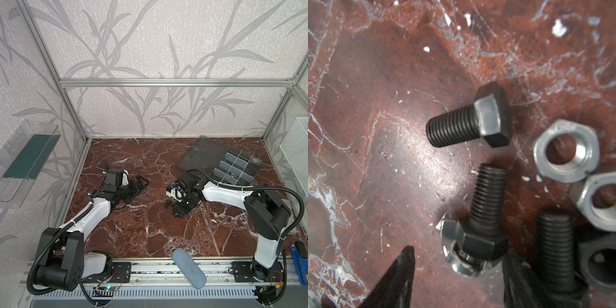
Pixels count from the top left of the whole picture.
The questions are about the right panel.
[request] How much distance separates the camera from the point at [612, 47]? A rough figure will do. Answer in a sentence.
[reply] It's roughly 8 cm from the lens.
[request] From the camera's point of view, which is nearer: the point at [443, 276] or the point at [582, 288]? Tell me briefly.
[reply] Should be the point at [582, 288].
[request] Along the viewing direction, how far away is the point at [542, 199]? A rough figure will do. Tell me briefly.
[reply] Close to 9 cm.
[request] Roughly how far is the dark nut located at [611, 263] from the point at [612, 47] in the actual scene? A rough figure will do. Answer in a sentence.
[reply] I get 9 cm.
[request] How far does the dark nut located at [611, 263] lie from the point of view of this shot? A rough figure will do. Answer in a sentence.
[reply] I'd say 8 cm.
[request] How far back from the lens is the point at [501, 239]? A rough figure will do. Answer in a sentence.
[reply] The point at [501, 239] sits about 8 cm away.
[request] Quick one: depth of the point at [596, 296]? A rough figure will do. Tell me briefly.
[reply] Close to 9 cm.
[request] How far back from the lens is the point at [593, 278]? A rough figure will do. Tell me briefly.
[reply] Maybe 8 cm.
